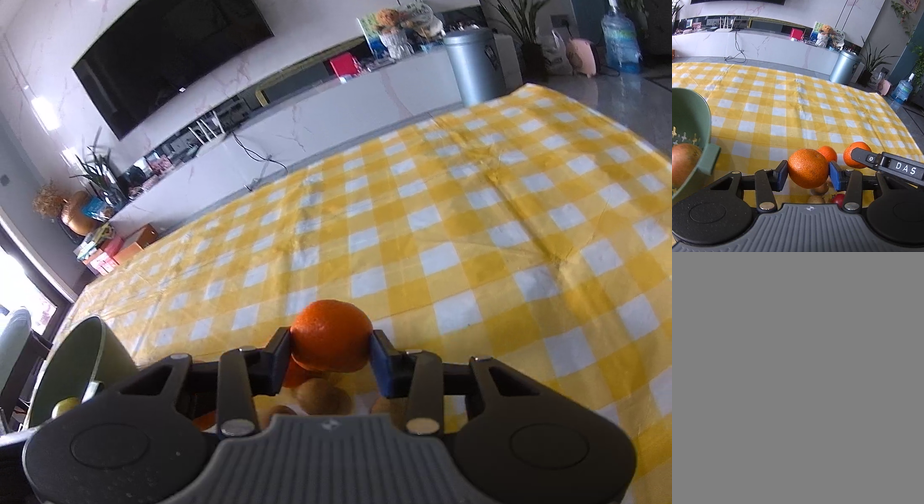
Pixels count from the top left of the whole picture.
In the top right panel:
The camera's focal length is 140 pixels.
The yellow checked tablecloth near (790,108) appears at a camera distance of thirty-three centimetres.
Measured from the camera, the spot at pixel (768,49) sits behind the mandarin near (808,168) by one hundred twenty-eight centimetres.
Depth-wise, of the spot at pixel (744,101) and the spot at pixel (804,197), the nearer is the spot at pixel (804,197).
